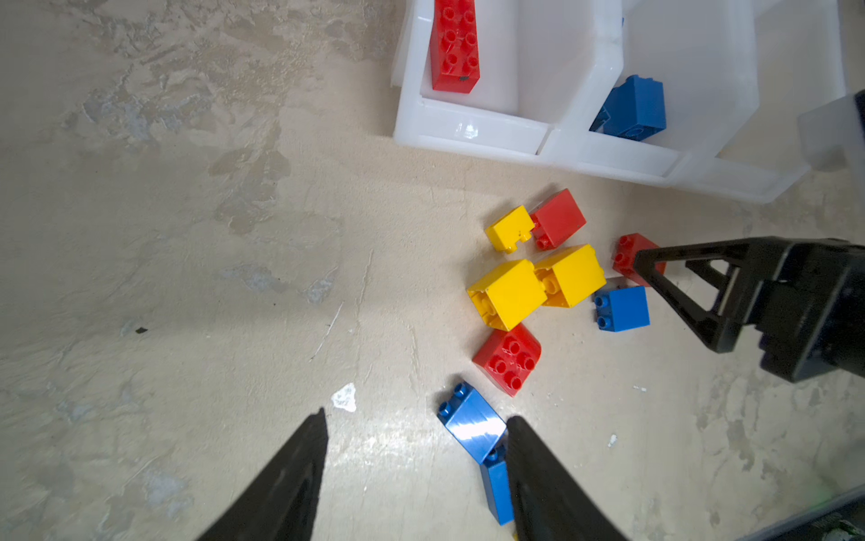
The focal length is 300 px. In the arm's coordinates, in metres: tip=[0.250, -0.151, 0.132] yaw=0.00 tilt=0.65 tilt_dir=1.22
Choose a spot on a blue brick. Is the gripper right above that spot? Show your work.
Blue brick: pixel (493, 468)
Going straight down, the gripper lands at: (368, 365)
Gap right in the picture ≈ 0.087 m
Gap up in the picture ≈ -0.068 m
Picture right, in the arm's axes = (cos(yaw), sin(yaw)) = (cos(0.00), sin(0.00)) = (1.000, 0.000)
Picture up, in the arm's axes = (-sin(yaw), cos(yaw)) = (0.000, 1.000)
Move = gap right * picture right + gap up * picture up = 0.087 * (1.000, 0.000) + (-0.068) * (0.000, 1.000) = (0.087, -0.068) m
New position = tip + move = (0.250, -0.151) + (0.087, -0.068) = (0.337, -0.219) m
Distance to move = sqrt(0.087^2 + (-0.068)^2) = 0.110 m
Lined up (within 0.02 m)? 0.110 >= 0.02, so no
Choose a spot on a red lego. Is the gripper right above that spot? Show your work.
Red lego: pixel (509, 355)
Going straight down, the gripper lands at: (368, 365)
Gap right in the picture ≈ 0.098 m
Gap up in the picture ≈ 0.004 m
Picture right, in the arm's axes = (cos(yaw), sin(yaw)) = (cos(0.00), sin(0.00)) = (1.000, 0.000)
Picture up, in the arm's axes = (-sin(yaw), cos(yaw)) = (0.000, 1.000)
Move = gap right * picture right + gap up * picture up = 0.098 * (1.000, 0.000) + 0.004 * (0.000, 1.000) = (0.098, 0.004) m
New position = tip + move = (0.250, -0.151) + (0.098, 0.004) = (0.348, -0.147) m
Distance to move = sqrt(0.098^2 + 0.004^2) = 0.098 m
Lined up (within 0.02 m)? 0.098 >= 0.02, so no
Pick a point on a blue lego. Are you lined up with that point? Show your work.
Blue lego: pixel (470, 419)
Going straight down, the gripper lands at: (368, 365)
Gap right in the picture ≈ 0.068 m
Gap up in the picture ≈ -0.035 m
Picture right, in the arm's axes = (cos(yaw), sin(yaw)) = (cos(0.00), sin(0.00)) = (1.000, 0.000)
Picture up, in the arm's axes = (-sin(yaw), cos(yaw)) = (0.000, 1.000)
Move = gap right * picture right + gap up * picture up = 0.068 * (1.000, 0.000) + (-0.035) * (0.000, 1.000) = (0.068, -0.035) m
New position = tip + move = (0.250, -0.151) + (0.068, -0.035) = (0.318, -0.186) m
Distance to move = sqrt(0.068^2 + (-0.035)^2) = 0.076 m
Lined up (within 0.02 m)? 0.076 >= 0.02, so no
